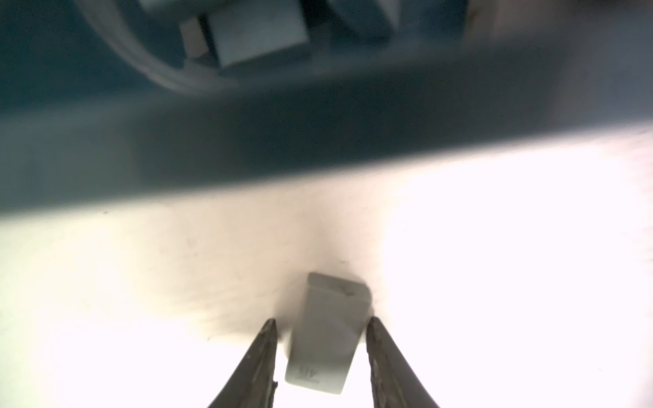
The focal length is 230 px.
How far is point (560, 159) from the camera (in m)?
0.070
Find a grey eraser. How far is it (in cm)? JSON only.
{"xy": [327, 330], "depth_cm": 8.1}
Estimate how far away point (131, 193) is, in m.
0.078
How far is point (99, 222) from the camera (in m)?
0.082
